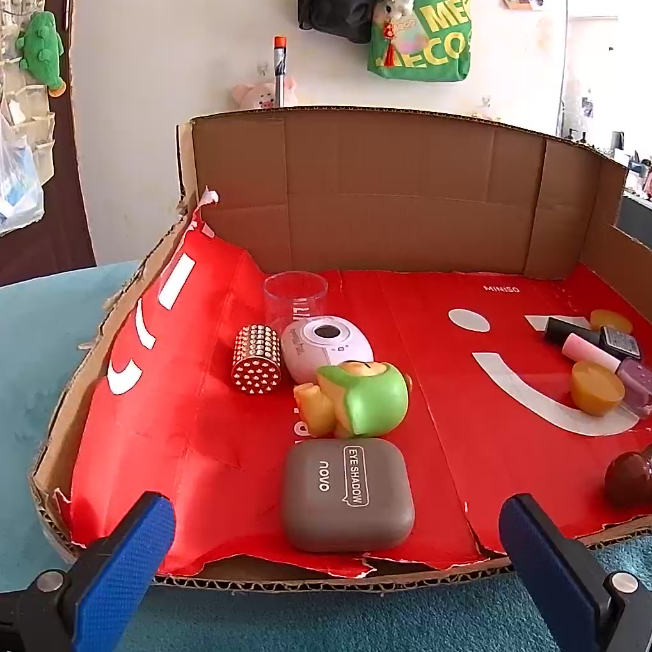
Name the side of the studded cylinder located at column 257, row 363 where the green duck toy isn't, left or right.
[A] right
[B] left
B
Pushing the green duck toy over toward the studded cylinder located at column 257, row 363: right or left, camera view?
[A] left
[B] right
A
